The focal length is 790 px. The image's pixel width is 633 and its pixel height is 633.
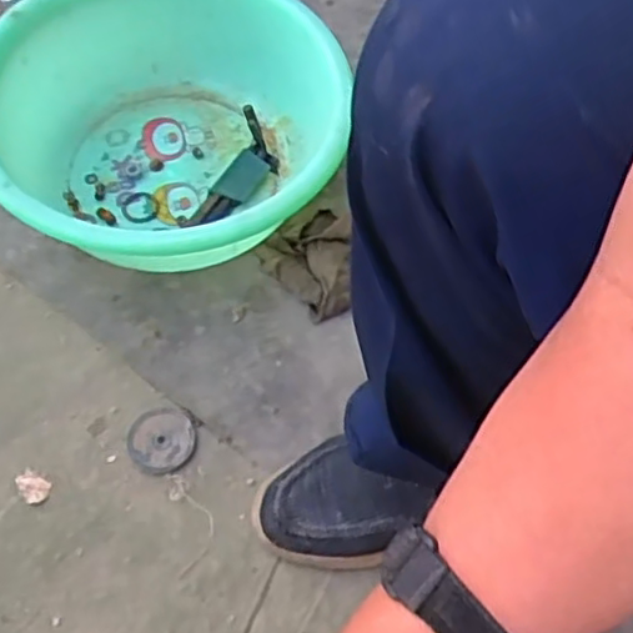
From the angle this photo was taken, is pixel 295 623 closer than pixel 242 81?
Yes

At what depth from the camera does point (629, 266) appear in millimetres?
261

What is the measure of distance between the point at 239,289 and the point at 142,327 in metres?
0.10

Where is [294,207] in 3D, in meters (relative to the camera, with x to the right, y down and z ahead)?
(-0.019, -0.094, 0.683)

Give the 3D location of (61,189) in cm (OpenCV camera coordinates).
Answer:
(-26.0, -13.0, 80.7)

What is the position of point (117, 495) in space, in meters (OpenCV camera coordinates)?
(-0.168, 0.151, 0.669)

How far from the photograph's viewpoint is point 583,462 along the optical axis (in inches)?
10.54

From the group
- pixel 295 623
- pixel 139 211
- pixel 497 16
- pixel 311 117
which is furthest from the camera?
pixel 311 117

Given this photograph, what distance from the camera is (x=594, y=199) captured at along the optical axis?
0.891 ft

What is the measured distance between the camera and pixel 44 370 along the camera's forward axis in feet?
2.41

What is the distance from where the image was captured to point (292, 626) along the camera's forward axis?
0.63 metres

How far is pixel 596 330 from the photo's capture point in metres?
0.27

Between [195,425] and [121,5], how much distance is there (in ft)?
1.41

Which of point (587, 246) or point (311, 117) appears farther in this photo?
point (311, 117)

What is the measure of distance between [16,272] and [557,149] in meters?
0.63

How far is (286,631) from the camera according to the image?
2.073ft

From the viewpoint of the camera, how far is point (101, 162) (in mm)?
840

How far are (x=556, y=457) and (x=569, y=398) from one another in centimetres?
2.1

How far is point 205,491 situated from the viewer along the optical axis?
0.67 metres

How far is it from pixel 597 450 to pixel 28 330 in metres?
0.60

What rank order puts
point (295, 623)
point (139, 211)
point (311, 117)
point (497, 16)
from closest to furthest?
point (497, 16) < point (295, 623) < point (139, 211) < point (311, 117)

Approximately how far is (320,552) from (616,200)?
0.43m

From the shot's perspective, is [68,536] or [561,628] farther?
[68,536]
